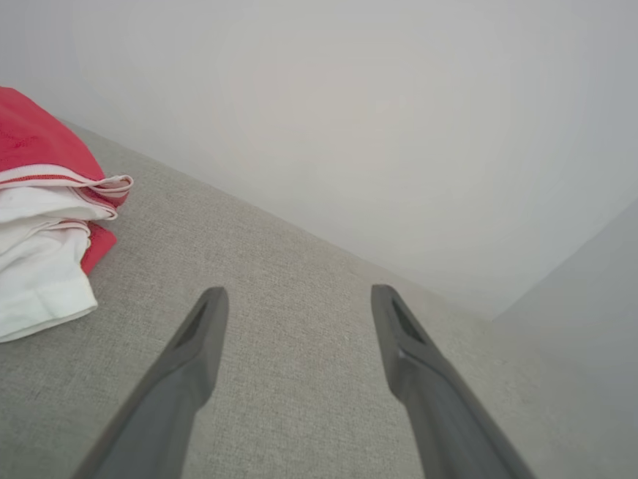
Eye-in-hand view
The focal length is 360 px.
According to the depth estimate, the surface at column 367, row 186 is 62.0 centimeters from the camera.
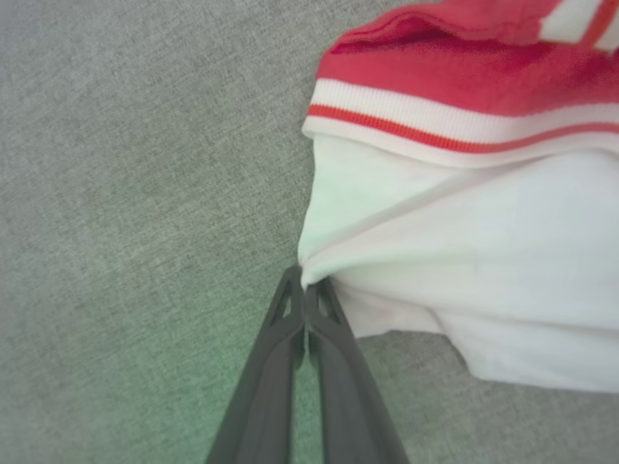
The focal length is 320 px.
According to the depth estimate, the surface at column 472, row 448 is 10.7 centimeters from the camera.
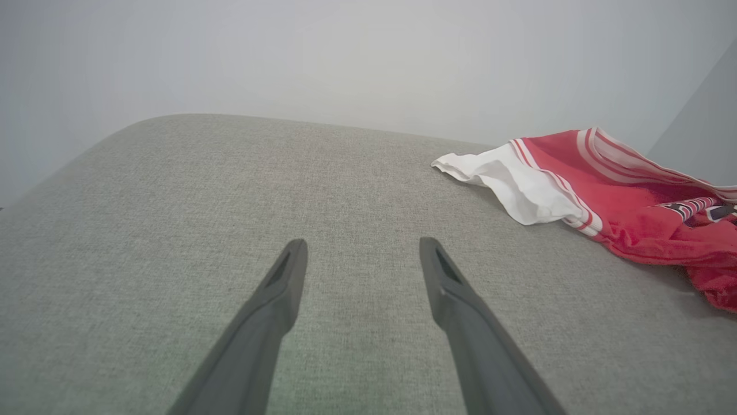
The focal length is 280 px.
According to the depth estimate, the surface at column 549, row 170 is 31.1 centimeters from the camera.
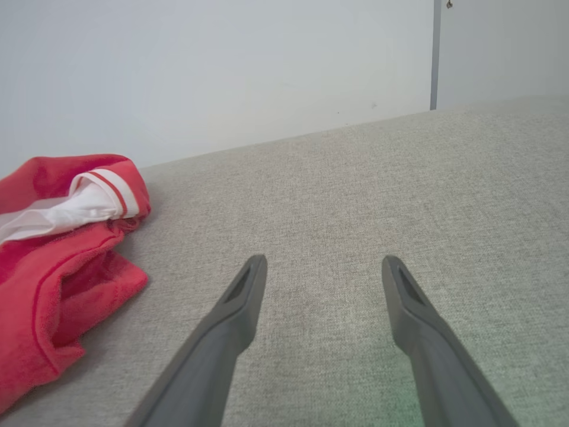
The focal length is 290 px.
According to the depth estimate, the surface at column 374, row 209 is 19.1 centimeters from the camera.
